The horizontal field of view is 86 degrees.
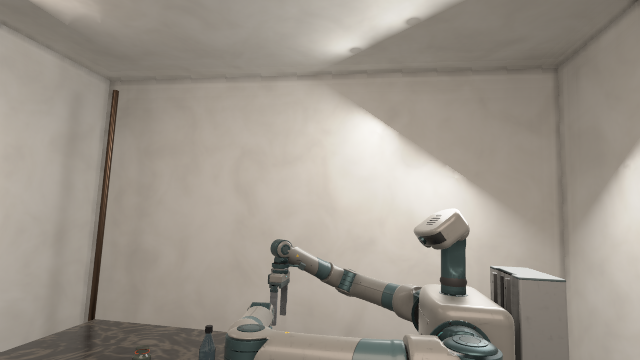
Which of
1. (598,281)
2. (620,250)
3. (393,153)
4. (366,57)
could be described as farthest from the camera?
(393,153)

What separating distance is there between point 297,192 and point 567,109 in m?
1.956

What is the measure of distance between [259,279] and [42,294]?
1.535 metres

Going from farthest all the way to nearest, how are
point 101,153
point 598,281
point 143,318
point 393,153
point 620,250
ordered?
point 101,153
point 143,318
point 393,153
point 598,281
point 620,250

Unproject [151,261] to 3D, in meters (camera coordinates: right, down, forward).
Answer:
(-1.362, 0.659, 2.799)

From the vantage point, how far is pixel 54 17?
81.68 inches

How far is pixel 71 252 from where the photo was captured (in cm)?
270.8

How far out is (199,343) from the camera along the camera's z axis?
168.4cm

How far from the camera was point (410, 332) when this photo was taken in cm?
242.7

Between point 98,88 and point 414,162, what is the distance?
2.682 meters

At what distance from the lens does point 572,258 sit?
223.3cm

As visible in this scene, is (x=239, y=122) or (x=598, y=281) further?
(x=239, y=122)

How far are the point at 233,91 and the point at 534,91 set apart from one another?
2283 millimetres

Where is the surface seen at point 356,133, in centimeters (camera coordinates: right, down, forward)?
(27.9, -35.6, 265.1)

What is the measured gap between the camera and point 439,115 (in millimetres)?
2567

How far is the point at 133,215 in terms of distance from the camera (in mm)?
2871

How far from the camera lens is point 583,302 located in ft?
6.908

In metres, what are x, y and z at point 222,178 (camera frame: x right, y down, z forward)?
(-0.784, -0.012, 2.783)

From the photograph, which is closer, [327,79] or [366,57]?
[366,57]

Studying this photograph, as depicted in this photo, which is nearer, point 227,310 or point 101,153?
point 227,310

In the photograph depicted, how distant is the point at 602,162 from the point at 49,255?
144.59 inches

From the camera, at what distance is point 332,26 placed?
6.734ft

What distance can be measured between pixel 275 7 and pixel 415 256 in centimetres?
185.1
